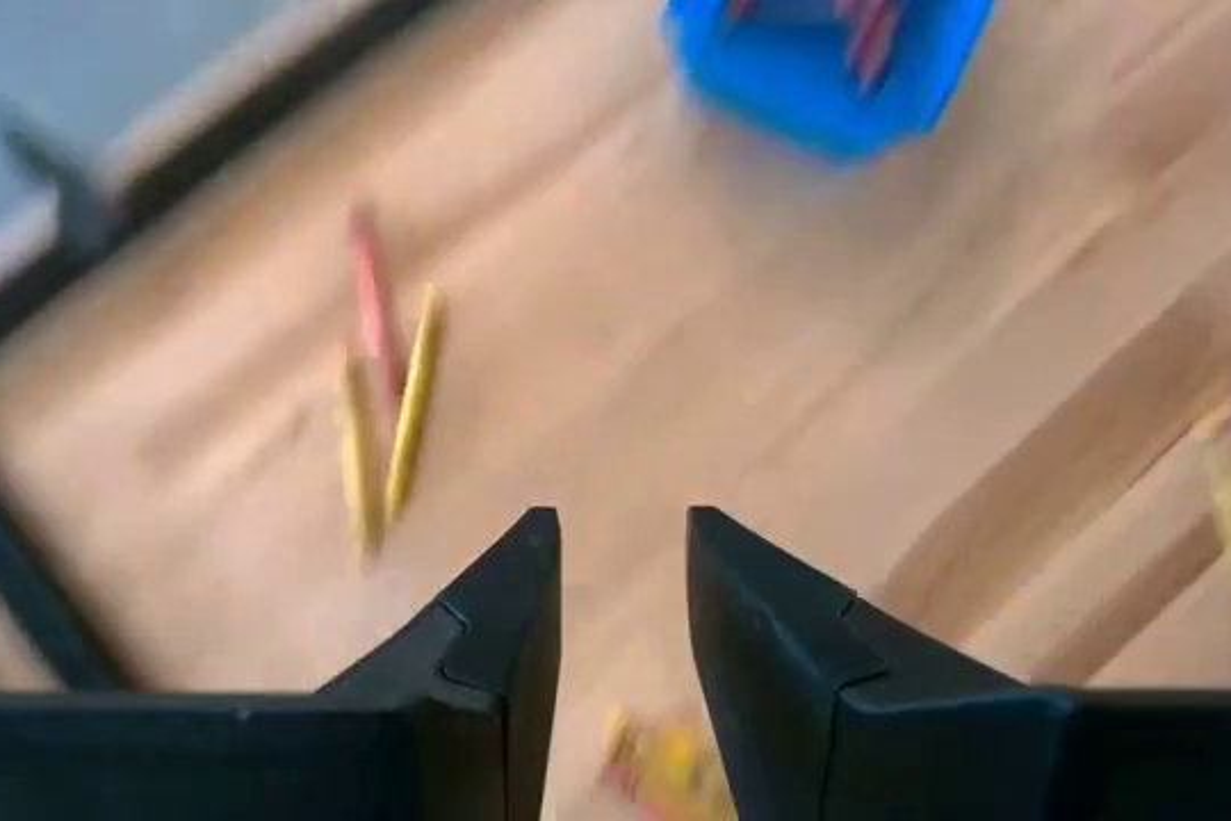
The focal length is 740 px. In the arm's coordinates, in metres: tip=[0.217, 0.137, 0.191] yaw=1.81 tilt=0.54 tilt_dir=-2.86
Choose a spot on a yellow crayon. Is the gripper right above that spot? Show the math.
Yellow crayon: pixel (361, 500)
Where the gripper would land: (600, 554)
Gap right in the picture ≈ -0.102 m
Gap up in the picture ≈ 0.023 m
Picture right, in the arm's axes = (cos(yaw), sin(yaw)) = (cos(1.81), sin(1.81)) = (-0.237, 0.972)
Picture up, in the arm's axes = (-sin(yaw), cos(yaw)) = (-0.972, -0.237)
Move = gap right · picture right + gap up · picture up = -0.102 · (-0.237, 0.972) + 0.023 · (-0.972, -0.237) = (0.002, -0.105) m
Target = tip + move = (0.217, 0.137) + (0.002, -0.105) = (0.219, 0.032) m
Length of the move = √(0.002² + (-0.105)²) = 0.105 m
Lined up (within 0.02 m)? 0.105 ≥ 0.02, so no
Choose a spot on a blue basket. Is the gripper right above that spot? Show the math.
Blue basket: pixel (767, 69)
Where the gripper would land: (600, 554)
Gap right in the picture ≈ 0.066 m
Gap up in the picture ≈ 0.187 m
Picture right, in the arm's axes = (cos(yaw), sin(yaw)) = (cos(1.81), sin(1.81)) = (-0.237, 0.972)
Picture up, in the arm's axes = (-sin(yaw), cos(yaw)) = (-0.972, -0.237)
Move = gap right · picture right + gap up · picture up = 0.066 · (-0.237, 0.972) + 0.187 · (-0.972, -0.237) = (-0.197, 0.020) m
Target = tip + move = (0.217, 0.137) + (-0.197, 0.020) = (0.020, 0.157) m
Length of the move = √((-0.197)² + 0.020²) = 0.198 m
Lined up (within 0.02 m)? 0.198 ≥ 0.02, so no
